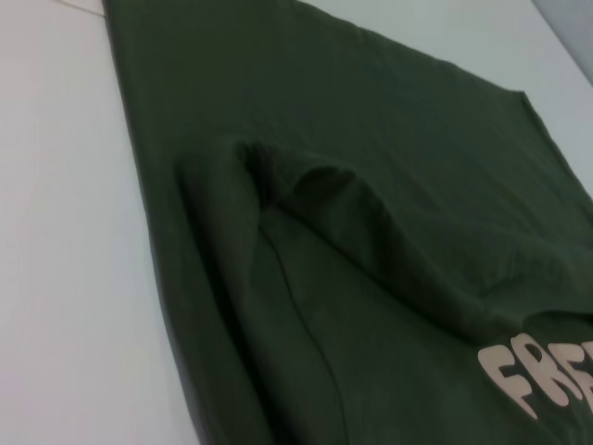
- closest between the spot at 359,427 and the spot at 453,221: spot at 359,427
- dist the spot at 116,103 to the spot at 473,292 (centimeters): 24.0
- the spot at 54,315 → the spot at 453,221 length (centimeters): 28.2
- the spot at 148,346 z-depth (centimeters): 21.1
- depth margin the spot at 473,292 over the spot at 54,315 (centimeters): 16.2
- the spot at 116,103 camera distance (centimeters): 27.5
